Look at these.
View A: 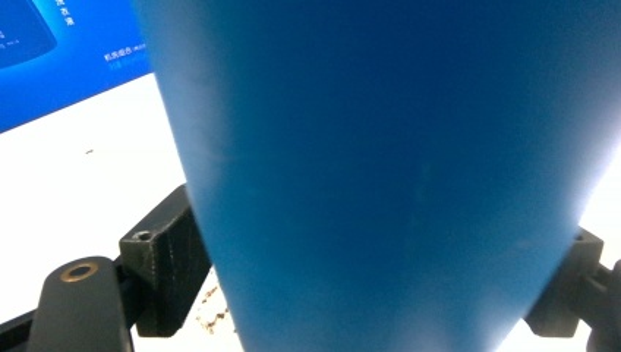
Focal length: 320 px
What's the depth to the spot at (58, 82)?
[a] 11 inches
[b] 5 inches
a

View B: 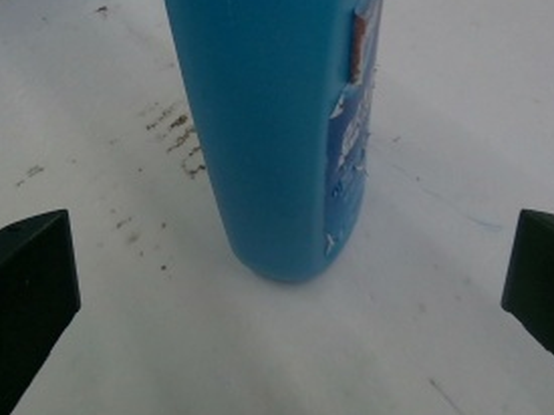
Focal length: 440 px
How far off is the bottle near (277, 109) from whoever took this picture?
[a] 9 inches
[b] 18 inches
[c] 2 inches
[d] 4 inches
d

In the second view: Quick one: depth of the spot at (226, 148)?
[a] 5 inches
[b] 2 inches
a

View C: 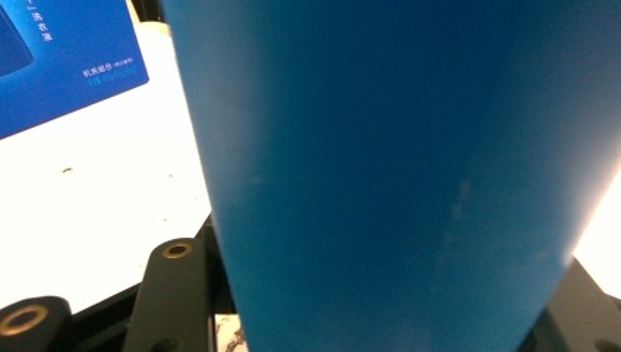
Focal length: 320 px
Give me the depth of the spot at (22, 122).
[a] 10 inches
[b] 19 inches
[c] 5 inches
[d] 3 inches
a

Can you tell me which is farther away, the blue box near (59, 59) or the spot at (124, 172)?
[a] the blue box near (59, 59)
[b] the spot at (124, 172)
a

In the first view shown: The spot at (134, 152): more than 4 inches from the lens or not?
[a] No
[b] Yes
b

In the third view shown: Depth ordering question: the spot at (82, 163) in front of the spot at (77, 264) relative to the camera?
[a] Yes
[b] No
b

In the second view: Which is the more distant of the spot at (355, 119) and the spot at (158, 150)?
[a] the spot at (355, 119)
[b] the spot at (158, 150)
b

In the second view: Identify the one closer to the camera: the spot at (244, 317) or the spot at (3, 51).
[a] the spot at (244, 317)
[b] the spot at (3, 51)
a

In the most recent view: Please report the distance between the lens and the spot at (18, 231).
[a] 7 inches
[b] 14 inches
a

